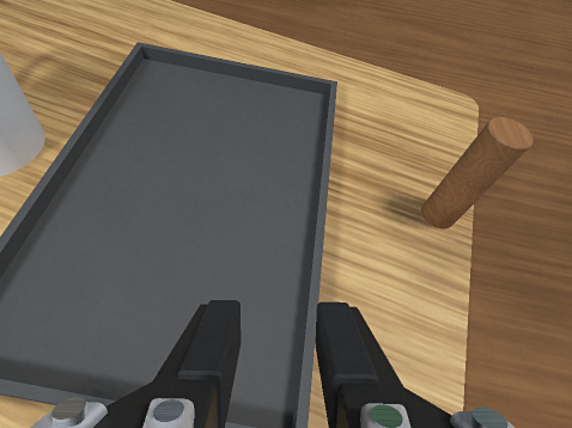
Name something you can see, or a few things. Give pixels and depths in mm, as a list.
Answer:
- tray (160, 244): 233 mm
- cylinder (476, 170): 229 mm

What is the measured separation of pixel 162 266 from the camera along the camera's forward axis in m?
0.23

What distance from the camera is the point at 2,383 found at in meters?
0.17

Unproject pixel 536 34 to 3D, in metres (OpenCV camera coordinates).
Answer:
(0.344, -0.248, 0.505)

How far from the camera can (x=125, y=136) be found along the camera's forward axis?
0.28m

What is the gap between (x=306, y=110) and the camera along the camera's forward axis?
13.14 inches

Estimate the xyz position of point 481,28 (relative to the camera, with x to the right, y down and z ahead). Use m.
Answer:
(0.264, -0.252, 0.493)

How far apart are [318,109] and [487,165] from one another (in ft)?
0.53

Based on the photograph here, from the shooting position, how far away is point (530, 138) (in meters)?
0.21

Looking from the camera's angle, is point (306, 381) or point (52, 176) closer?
point (306, 381)

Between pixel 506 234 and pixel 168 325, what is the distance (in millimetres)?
265

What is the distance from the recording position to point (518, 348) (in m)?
0.24

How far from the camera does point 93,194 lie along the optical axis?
0.25 metres

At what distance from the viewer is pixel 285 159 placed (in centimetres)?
29.4

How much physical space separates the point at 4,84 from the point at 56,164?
0.06m

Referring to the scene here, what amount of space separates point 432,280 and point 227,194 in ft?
0.52
